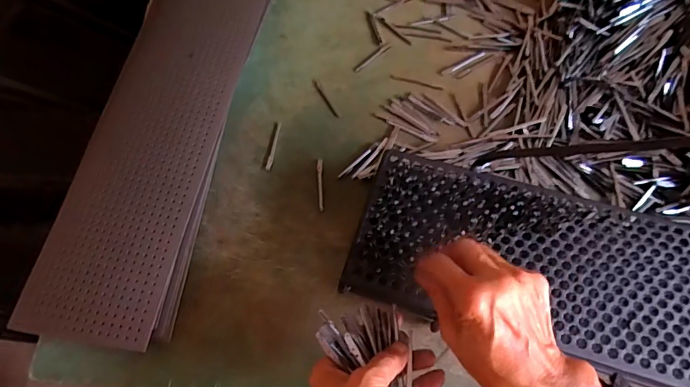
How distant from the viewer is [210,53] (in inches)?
21.35

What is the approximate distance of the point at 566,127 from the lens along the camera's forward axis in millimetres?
499

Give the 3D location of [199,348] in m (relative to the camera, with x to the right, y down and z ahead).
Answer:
(-0.143, 0.152, 0.429)

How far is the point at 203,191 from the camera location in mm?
484

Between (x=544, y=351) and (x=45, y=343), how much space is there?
45.6 centimetres

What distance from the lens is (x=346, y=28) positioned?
60.9cm

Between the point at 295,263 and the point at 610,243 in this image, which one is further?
the point at 295,263

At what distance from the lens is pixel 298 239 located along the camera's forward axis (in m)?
0.477

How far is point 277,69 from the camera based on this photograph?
587 millimetres

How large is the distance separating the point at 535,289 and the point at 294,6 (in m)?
0.521

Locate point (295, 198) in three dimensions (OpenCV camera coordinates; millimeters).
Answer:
(-57, 6, 502)

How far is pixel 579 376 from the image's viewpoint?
0.274 meters

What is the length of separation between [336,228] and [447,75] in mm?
251

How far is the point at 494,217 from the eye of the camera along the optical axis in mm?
389

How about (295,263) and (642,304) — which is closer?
(642,304)

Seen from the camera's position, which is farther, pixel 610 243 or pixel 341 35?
pixel 341 35

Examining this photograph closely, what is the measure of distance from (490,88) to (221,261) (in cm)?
38.3

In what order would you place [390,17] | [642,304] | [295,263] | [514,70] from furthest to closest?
[390,17] → [514,70] → [295,263] → [642,304]

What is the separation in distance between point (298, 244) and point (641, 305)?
31.8cm

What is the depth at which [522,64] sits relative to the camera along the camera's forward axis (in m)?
0.554

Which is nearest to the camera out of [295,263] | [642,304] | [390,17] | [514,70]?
[642,304]

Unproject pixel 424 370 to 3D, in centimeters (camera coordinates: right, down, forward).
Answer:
(6.1, 13.6, 33.7)

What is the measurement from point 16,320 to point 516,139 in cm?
56.0
